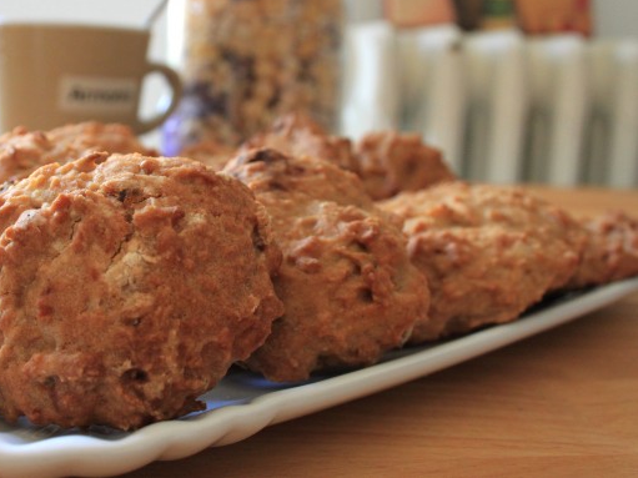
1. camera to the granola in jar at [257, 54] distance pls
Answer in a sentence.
The z-distance from the camera to the granola in jar at [257, 54] is 81.7 cm.
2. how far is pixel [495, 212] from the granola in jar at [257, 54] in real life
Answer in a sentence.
The actual distance between the granola in jar at [257, 54] and pixel [495, 212] is close to 27.9 cm.
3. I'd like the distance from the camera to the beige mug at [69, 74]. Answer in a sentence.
The beige mug at [69, 74] has a depth from the camera of 77.8 cm.
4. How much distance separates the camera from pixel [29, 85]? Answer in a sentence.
In camera coordinates, pixel [29, 85] has a depth of 77.4 cm.
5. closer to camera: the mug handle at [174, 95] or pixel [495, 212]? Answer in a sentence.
In the comparison between the mug handle at [174, 95] and pixel [495, 212], the closer to the camera is pixel [495, 212].
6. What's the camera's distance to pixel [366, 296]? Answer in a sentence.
The camera sees pixel [366, 296] at a depth of 49.6 cm.
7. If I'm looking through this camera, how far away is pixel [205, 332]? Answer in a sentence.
The distance from the camera to pixel [205, 332] is 45.9 cm.
